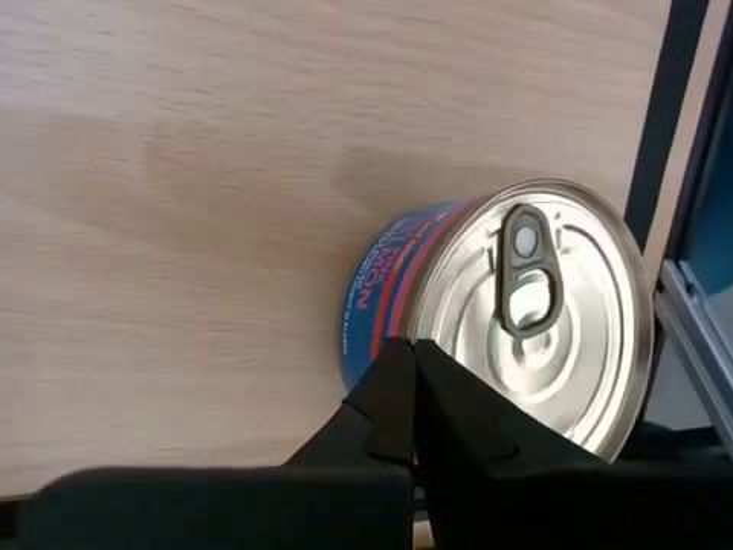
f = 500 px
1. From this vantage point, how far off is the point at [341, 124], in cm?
14.3
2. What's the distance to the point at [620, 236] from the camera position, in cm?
14.4
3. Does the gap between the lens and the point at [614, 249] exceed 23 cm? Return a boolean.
false
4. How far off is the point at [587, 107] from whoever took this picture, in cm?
17.6
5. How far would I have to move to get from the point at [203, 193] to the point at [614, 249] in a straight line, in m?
0.117
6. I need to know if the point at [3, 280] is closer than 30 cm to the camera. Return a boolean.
true
